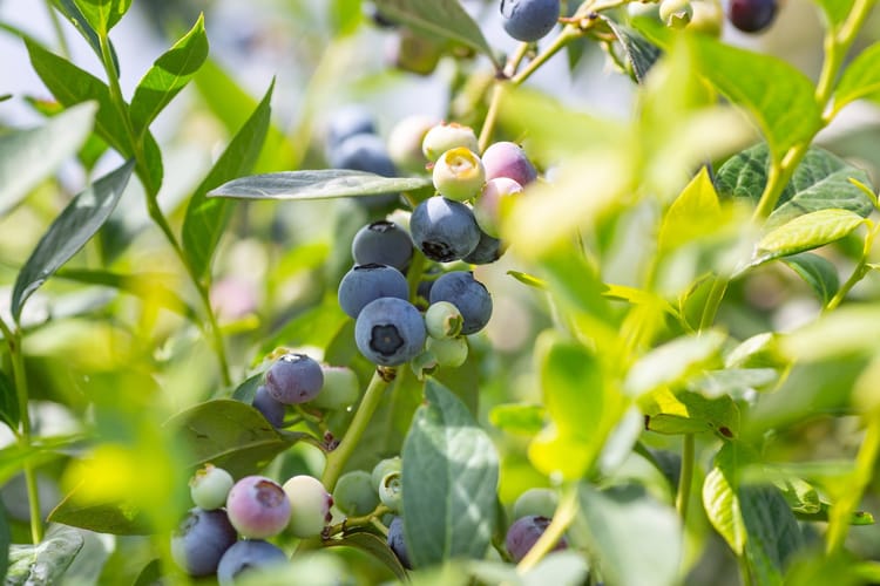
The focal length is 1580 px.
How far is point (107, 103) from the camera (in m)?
0.404
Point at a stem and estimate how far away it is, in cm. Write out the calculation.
Position in the image: (357, 427)
Edge pixels: (324, 486), (387, 368)
Size in pixels = √((387 − 324)² + (486 − 368)²) = 134 px
True size ≈ 3.2 cm
Depth = focal length × true size ÷ size in pixels = 1580 × 3.2 ÷ 134 = 37.7 cm
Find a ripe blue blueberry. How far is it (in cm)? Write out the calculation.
Position in the image: (370, 286)
Edge pixels: (338, 297), (405, 277)
Size in pixels = √((405 − 338)² + (297 − 277)²) = 70 px
True size ≈ 1.6 cm
Depth = focal length × true size ÷ size in pixels = 1580 × 1.6 ÷ 70 = 36.1 cm
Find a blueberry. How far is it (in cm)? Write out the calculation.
Position in the image: (390, 332)
Edge pixels: (354, 332), (424, 332)
Size in pixels = 424 − 354 = 70 px
True size ≈ 1.6 cm
Depth = focal length × true size ÷ size in pixels = 1580 × 1.6 ÷ 70 = 36.1 cm
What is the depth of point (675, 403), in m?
0.350
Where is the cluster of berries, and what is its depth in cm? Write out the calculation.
Position in the image: (245, 522)
Edge pixels: (171, 546), (329, 495)
Size in pixels = √((329 − 171)² + (546 − 495)²) = 166 px
True size ≈ 3.5 cm
Depth = focal length × true size ÷ size in pixels = 1580 × 3.5 ÷ 166 = 33.3 cm
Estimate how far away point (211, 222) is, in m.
0.431
